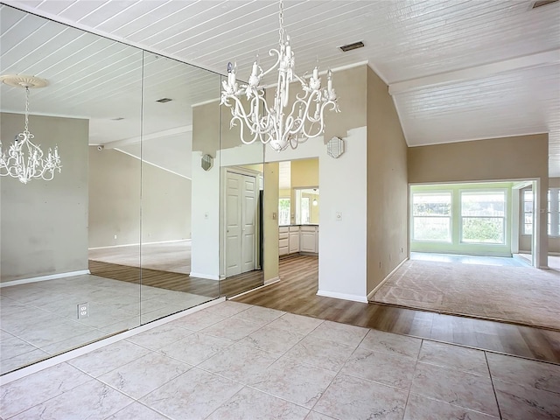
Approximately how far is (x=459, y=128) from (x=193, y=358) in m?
7.41

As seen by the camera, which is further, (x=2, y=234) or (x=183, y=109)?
(x=183, y=109)

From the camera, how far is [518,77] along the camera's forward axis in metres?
5.14

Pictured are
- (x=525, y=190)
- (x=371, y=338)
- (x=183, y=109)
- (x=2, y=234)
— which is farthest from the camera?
(x=525, y=190)

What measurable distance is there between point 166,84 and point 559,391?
198 inches

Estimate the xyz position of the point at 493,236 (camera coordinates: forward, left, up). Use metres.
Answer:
(9.66, -6.91, -0.87)

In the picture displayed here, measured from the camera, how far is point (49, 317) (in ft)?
9.56

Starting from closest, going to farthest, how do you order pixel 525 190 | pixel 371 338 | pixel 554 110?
pixel 371 338 → pixel 554 110 → pixel 525 190

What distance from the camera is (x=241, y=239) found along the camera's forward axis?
5465mm

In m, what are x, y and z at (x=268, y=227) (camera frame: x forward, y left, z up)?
(5.41, 0.21, -0.31)

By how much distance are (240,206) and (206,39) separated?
9.10 feet

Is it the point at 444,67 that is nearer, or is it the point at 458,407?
the point at 458,407

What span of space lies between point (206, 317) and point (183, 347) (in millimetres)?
832

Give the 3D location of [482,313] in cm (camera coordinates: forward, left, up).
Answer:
(386, -263, -134)

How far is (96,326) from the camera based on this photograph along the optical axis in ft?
10.2

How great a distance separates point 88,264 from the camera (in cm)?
314

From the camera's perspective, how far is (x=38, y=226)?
9.04 ft

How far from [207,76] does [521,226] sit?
33.7ft

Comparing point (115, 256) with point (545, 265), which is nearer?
point (115, 256)

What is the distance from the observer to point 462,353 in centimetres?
277

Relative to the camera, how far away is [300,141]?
269 cm

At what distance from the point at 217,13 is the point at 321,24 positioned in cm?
111

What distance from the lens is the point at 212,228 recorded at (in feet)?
14.9
